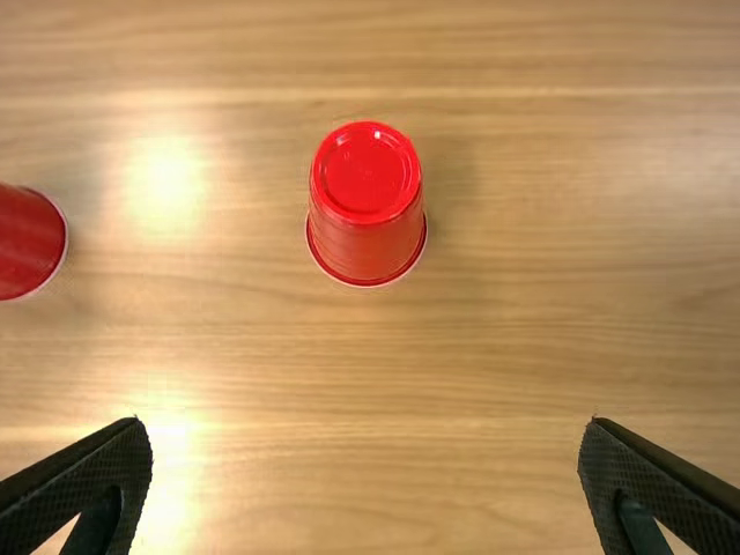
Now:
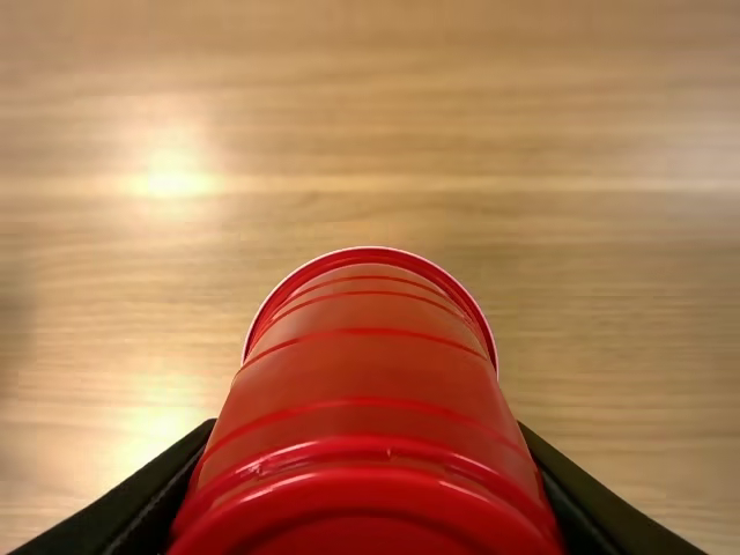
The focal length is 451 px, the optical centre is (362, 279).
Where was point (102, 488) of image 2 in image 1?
[159, 317]
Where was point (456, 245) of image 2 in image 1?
[425, 135]
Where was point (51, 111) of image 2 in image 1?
[117, 45]
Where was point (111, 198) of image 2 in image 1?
[164, 106]
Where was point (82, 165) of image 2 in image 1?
[142, 83]
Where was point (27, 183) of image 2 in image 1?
[99, 97]
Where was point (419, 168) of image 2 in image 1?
[396, 81]
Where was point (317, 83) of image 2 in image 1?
[319, 23]
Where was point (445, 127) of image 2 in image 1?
[415, 53]
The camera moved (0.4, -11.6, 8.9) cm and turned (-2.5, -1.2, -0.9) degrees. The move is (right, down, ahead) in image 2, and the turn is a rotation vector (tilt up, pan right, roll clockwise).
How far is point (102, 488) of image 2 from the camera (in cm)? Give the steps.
Match in image 1: (159, 317)
Lens distortion: small
Without the rotation = (159, 317) rotated by (2.5, 1.2, 0.9) degrees = (170, 294)
Disparity in y = 294 - 488 = -194 px
Pixels from centre = 294 - 279 = 15 px
Depth = (focal length · move down - pixels from centre · move ahead) / disparity = (451 · (-11.6) - 15 · 8.9) / (-194) = (-5231.6 - 133.5) / (-194) = -5365.1 / (-194) = 27.7 cm
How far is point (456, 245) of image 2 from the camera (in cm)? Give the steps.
Match in image 1: (425, 135)
Lens distortion: small
Without the rotation = (425, 135) rotated by (2.5, 1.2, 0.9) degrees = (438, 114)
Disparity in y = 114 - 245 = -131 px
Pixels from centre = 114 - 279 = -165 px
Depth = (focal length · move down - pixels from centre · move ahead) / disparity = (451 · (-11.6) - (-165) · 8.9) / (-131) = (-5231.6 - (-1468.5)) / (-131) = -3763.1 / (-131) = 28.7 cm
